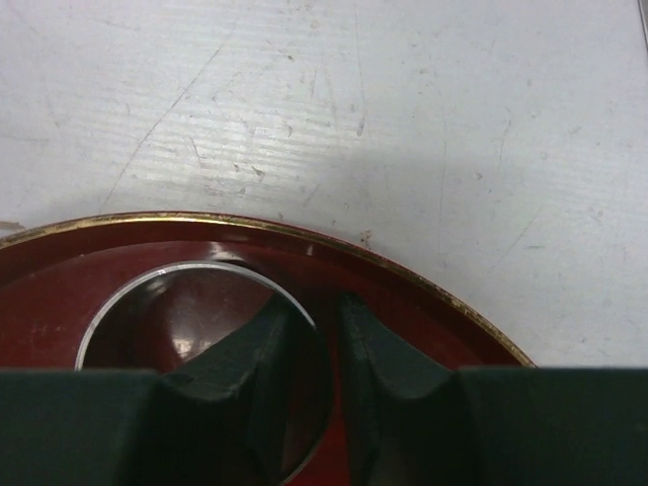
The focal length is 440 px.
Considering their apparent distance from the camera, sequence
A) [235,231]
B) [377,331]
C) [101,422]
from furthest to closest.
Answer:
1. [235,231]
2. [377,331]
3. [101,422]

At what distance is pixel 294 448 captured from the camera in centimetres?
14.1

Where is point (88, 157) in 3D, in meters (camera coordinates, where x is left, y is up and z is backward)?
(0.080, 0.029, -0.148)

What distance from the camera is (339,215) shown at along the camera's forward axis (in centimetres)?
15.2

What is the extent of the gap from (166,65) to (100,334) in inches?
3.51

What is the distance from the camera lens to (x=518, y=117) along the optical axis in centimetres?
15.0

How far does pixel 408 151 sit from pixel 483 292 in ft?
0.186

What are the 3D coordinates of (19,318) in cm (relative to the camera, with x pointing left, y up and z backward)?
(10.5, -2.6, -15.0)

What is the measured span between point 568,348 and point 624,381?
14.6cm

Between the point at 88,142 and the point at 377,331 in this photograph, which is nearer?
the point at 377,331

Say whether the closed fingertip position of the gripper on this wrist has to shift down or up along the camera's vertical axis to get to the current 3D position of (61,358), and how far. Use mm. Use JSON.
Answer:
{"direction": "down", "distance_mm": 22}

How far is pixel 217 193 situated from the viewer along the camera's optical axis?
0.150 metres

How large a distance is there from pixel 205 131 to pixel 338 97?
4.6 cm

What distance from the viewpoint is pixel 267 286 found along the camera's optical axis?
0.441 feet

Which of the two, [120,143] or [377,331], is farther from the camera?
[120,143]

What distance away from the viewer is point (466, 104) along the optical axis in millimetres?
149

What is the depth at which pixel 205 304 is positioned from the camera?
0.479 ft

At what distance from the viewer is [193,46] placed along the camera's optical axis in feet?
0.473

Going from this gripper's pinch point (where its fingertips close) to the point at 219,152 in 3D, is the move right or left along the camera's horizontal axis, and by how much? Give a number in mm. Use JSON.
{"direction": "left", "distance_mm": 32}

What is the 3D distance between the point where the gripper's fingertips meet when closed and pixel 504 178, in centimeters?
7.7

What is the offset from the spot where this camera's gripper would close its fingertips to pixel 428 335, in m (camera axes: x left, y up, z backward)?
(-0.039, -0.014, -0.002)

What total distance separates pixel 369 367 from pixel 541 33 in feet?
0.430

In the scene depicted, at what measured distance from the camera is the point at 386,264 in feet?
0.457

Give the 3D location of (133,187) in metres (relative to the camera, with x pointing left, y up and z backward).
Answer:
(0.065, 0.019, -0.149)

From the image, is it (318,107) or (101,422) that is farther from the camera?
(318,107)

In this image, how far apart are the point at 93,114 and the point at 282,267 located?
0.082 metres

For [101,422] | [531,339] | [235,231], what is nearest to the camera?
[101,422]
